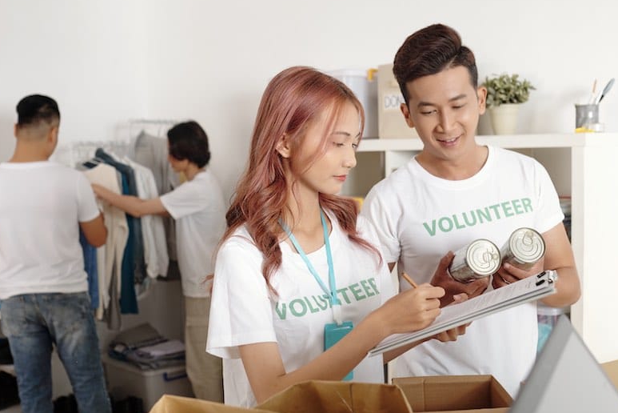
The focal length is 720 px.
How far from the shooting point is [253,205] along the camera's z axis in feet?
4.83

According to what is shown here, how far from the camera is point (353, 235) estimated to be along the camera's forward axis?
1572 mm

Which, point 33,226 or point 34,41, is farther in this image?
point 34,41

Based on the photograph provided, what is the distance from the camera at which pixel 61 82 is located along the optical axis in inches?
171

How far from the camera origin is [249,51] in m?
4.06

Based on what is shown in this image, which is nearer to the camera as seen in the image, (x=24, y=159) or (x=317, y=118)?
(x=317, y=118)

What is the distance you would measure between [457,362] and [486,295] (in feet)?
1.79

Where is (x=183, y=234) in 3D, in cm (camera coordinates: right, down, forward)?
(-66, 15, 381)

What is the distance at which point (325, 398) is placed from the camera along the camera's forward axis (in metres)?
0.97

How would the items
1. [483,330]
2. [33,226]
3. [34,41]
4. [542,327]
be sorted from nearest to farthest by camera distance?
1. [483,330]
2. [542,327]
3. [33,226]
4. [34,41]

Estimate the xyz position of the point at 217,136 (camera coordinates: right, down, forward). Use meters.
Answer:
(-0.54, -0.41, 4.30)

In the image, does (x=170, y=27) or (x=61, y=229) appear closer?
(x=61, y=229)

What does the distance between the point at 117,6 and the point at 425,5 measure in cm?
232

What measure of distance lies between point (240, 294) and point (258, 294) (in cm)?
4

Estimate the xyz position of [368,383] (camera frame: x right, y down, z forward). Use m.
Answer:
(0.08, 0.23, 0.92)

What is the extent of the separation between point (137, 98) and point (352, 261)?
352 centimetres

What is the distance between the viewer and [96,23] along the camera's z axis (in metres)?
4.52

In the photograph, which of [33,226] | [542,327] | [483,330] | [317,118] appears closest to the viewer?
[317,118]

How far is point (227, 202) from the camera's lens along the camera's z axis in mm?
4291

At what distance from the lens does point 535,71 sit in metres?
2.79

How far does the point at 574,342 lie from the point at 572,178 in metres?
1.75

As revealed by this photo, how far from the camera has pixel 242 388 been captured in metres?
1.48

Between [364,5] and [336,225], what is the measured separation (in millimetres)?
2072
